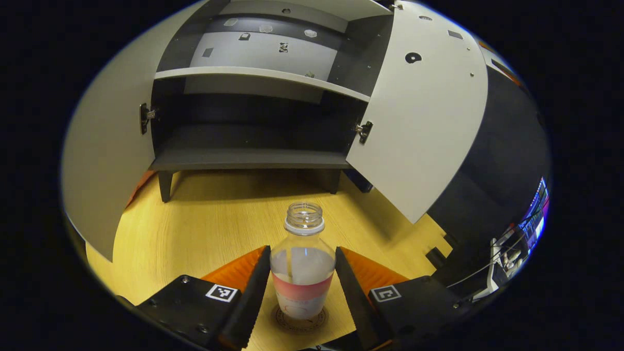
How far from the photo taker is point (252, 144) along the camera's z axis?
353 millimetres

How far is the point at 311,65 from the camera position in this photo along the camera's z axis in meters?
0.46

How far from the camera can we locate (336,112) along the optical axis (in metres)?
0.44

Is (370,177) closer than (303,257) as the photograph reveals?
No

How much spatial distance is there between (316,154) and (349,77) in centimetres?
29.1

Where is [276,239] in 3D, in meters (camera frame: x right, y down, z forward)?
(-0.064, 0.133, 0.276)

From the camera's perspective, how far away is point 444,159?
184mm

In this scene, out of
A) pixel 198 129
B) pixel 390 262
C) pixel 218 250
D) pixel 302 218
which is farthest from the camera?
pixel 198 129

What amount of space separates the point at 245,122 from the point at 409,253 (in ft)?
2.03

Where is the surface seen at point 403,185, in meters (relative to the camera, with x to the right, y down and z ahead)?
(0.156, 0.017, 0.249)

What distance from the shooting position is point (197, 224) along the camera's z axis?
24.9 centimetres

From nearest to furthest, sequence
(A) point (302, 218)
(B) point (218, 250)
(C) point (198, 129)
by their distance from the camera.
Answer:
(A) point (302, 218) → (B) point (218, 250) → (C) point (198, 129)

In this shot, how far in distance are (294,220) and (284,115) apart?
50.2cm

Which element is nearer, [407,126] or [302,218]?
[302,218]

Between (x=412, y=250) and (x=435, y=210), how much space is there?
25.78 inches

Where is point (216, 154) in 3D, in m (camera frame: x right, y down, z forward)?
(-0.185, -0.048, 0.281)

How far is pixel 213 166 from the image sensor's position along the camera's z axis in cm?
26.0

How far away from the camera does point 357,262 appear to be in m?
0.11

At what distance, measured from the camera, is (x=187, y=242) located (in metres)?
0.21

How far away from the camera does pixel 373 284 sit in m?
0.08

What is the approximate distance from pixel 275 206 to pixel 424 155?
1.025 feet

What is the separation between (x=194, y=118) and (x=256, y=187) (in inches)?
12.87
